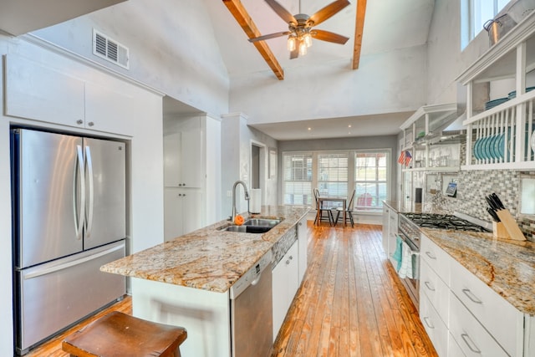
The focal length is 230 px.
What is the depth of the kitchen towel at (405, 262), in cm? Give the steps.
Edges: (404, 241), (404, 278)
Actual span ≈ 37.3 cm
Span in the image = 278 - 241 = 37 px
Distance from the camera = focal length * actual span / span in the image = 230 * 37.3 / 37 = 231.9 cm
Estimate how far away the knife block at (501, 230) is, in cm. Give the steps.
Edges: (494, 221), (504, 239)
Actual span ≈ 15.0 cm
Span in the image = sqrt((504 - 494)^2 + (239 - 221)^2) = 21 px
Distance from the camera = focal length * actual span / span in the image = 230 * 15.0 / 21 = 164.3 cm
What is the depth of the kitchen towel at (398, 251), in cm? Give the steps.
Edges: (400, 237), (395, 268)
Actual span ≈ 35.3 cm
Span in the image = sqrt((400 - 395)^2 + (268 - 237)^2) = 31 px
Distance from the camera = focal length * actual span / span in the image = 230 * 35.3 / 31 = 261.9 cm
